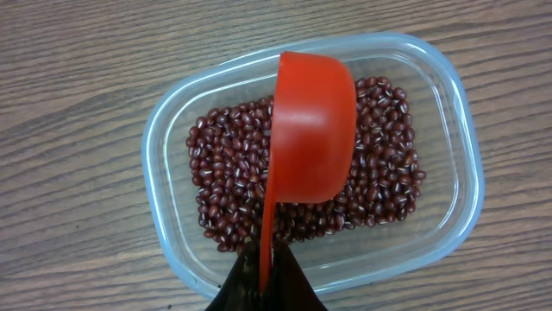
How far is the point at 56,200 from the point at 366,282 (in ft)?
0.723

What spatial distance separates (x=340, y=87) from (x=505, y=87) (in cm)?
18.4

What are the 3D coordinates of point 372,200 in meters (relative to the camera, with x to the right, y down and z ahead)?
(0.060, 0.029, 0.171)

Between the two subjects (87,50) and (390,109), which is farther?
(87,50)

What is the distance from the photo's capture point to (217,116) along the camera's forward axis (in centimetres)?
16.5

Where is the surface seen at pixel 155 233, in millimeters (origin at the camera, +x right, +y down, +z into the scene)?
(-87, 59, 206)

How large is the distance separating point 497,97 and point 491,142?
34 millimetres

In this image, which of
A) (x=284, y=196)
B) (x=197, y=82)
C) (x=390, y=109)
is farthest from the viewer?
(x=390, y=109)

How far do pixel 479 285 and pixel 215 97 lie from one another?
231mm

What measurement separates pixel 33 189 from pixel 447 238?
0.894ft

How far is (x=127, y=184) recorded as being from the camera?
0.677 feet

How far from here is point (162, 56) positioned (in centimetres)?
20.7

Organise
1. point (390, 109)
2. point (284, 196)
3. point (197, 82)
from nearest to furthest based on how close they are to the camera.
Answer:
point (284, 196), point (197, 82), point (390, 109)

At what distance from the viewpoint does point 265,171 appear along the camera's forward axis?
6.49 inches

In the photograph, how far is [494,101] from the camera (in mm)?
206

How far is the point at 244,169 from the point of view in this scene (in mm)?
166

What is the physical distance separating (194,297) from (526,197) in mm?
257

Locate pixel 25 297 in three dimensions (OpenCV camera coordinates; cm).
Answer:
(-18.4, 10.6, 20.6)

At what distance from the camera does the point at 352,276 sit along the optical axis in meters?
0.139

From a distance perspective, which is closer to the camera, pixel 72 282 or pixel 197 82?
pixel 197 82

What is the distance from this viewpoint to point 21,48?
0.206 meters

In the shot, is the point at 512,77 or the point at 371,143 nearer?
the point at 371,143

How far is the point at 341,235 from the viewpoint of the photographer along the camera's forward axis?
20.6 cm
